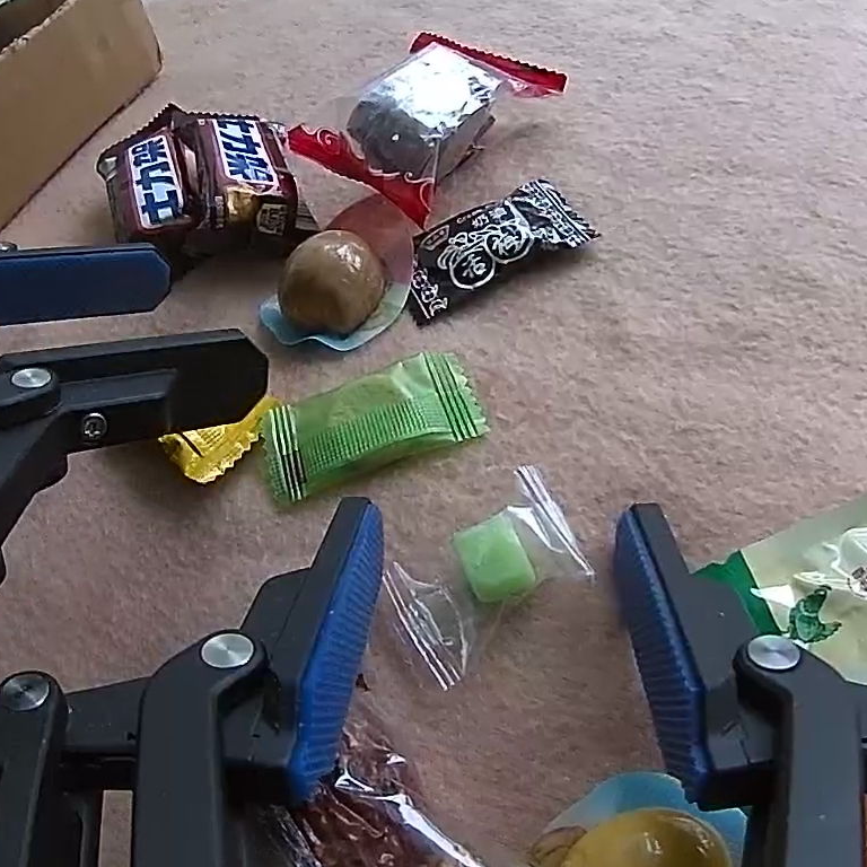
**Reading the photo row by row from the bottom, which of the brown egg-shaped sweet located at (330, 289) or the yellow candy located at (656, 865) would you reach first?**
the yellow candy

**Project the centers of the brown egg-shaped sweet and the yellow candy located at (656, 865) onto the image's horizontal axis. Which end of the resulting interval, right or left, comes from the yellow candy located at (656, 865)?**
right

**To grab the green packet located at (418, 406) from the side while staying clear of the yellow candy located at (656, 865), approach from its right or left side, camera's view?**
left

